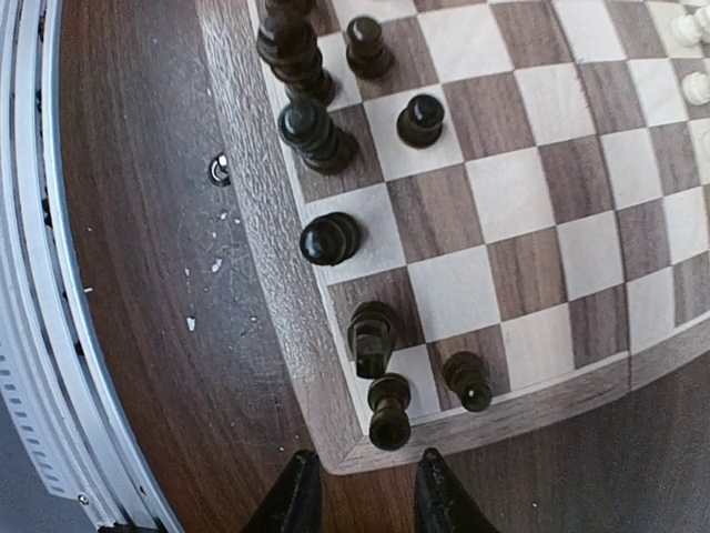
- For the TCP to reach the board at pixel (277,289), what translation is needed in the TCP frame? Report lengths in cm. Digits only. Count left and up and forward as positive.
= [3.3, 2.3, 6.0]
- Find the depth of the metal rail at pixel (33,278). Report lengths in cm. Digits only.
= 17.0
- To aim straight at the metal rail at pixel (33,278), how far up or down in the tool frame should the gripper travel? Report lengths in cm. Digits only. Use signs: + is up.
= 1.1
- Determine the left-right offset of the metal rail at pixel (33,278) from the fingertips. Report lengths in cm. Digits only. Use signs: + is left.
= 20.2
